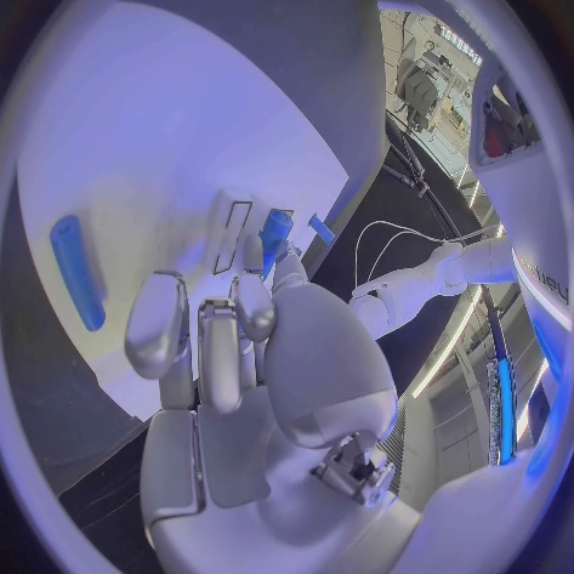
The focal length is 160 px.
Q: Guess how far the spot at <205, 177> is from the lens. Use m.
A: 0.080 meters
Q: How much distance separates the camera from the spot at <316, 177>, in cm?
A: 18.5 centimeters
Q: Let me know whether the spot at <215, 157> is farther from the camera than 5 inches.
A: no
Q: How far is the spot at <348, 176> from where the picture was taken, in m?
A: 0.281 meters
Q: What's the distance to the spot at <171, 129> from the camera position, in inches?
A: 1.9 inches
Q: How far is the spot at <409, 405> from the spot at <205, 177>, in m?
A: 2.432 meters
